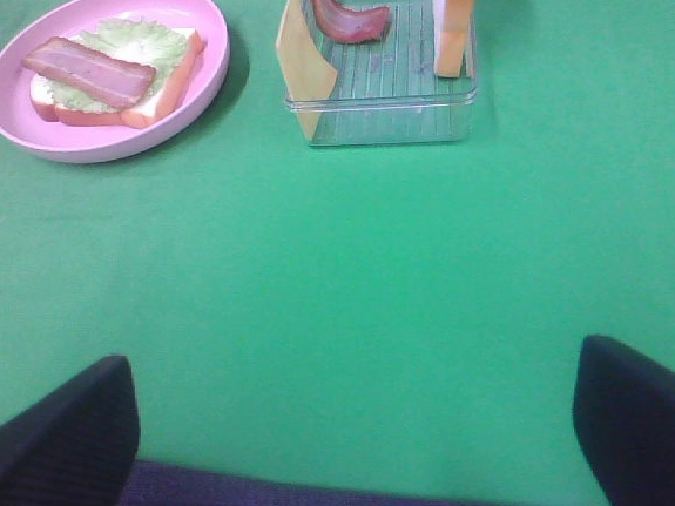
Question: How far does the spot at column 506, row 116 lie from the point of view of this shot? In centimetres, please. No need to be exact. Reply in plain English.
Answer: The distance between the lens and the spot at column 506, row 116 is 44 centimetres.

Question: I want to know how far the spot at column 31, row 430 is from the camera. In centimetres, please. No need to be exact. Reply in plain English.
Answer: The camera is separated from the spot at column 31, row 430 by 9 centimetres.

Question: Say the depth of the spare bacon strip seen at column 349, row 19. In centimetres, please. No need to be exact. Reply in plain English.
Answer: The distance from the camera to the spare bacon strip seen at column 349, row 19 is 50 centimetres.

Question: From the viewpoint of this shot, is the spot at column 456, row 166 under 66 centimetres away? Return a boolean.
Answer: True

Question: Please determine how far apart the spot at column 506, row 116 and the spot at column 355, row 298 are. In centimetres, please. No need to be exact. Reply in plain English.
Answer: Measured in 3D, the distance from the spot at column 506, row 116 to the spot at column 355, row 298 is 19 centimetres.

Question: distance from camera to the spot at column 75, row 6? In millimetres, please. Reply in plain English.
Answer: The distance between the lens and the spot at column 75, row 6 is 548 millimetres.

